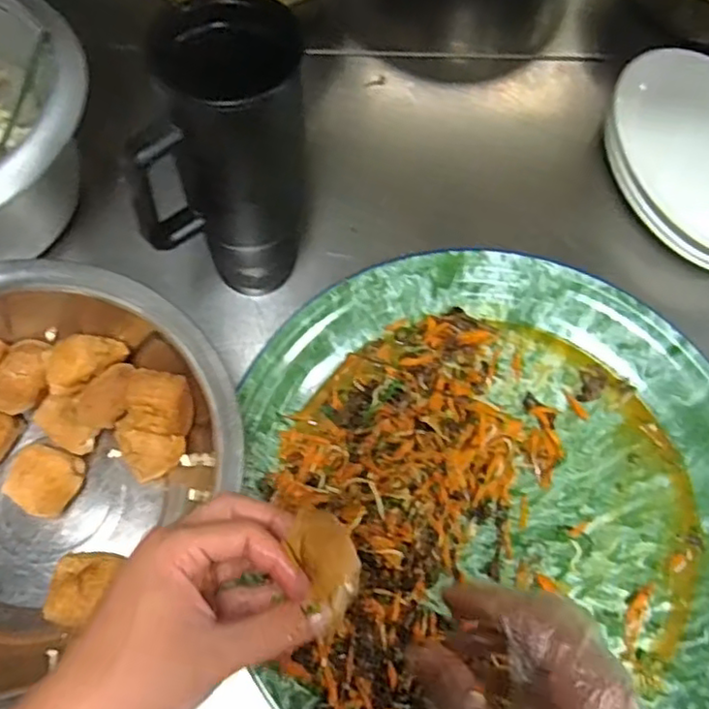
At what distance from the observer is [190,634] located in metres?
0.270

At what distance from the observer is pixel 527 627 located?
0.969 ft

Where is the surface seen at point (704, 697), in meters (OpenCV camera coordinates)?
(0.254, 0.250, 0.458)

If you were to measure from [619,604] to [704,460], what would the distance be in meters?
0.150

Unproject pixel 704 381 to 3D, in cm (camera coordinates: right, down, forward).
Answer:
(30.2, 2.4, 55.6)

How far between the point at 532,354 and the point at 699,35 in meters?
0.512

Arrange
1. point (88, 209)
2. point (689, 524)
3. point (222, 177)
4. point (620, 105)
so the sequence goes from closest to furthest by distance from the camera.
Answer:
point (222, 177) < point (689, 524) < point (88, 209) < point (620, 105)

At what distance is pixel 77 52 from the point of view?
21.44 inches

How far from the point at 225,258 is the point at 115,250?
13.3cm

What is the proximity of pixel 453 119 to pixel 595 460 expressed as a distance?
398 mm

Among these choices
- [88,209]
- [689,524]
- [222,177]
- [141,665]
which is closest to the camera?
[141,665]

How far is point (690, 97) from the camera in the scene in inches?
27.15

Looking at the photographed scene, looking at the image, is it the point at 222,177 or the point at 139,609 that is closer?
the point at 139,609

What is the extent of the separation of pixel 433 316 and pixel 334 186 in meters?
0.171

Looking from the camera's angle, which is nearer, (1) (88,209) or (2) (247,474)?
(2) (247,474)

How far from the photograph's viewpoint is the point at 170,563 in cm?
28.9

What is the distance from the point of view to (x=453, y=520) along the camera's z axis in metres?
0.503

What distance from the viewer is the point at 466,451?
500 mm

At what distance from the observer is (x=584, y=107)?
0.736 metres

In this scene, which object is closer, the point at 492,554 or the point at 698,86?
the point at 492,554

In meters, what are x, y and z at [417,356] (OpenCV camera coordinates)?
(0.057, 0.003, 0.574)

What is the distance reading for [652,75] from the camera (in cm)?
69.6

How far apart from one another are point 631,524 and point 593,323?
0.182 meters
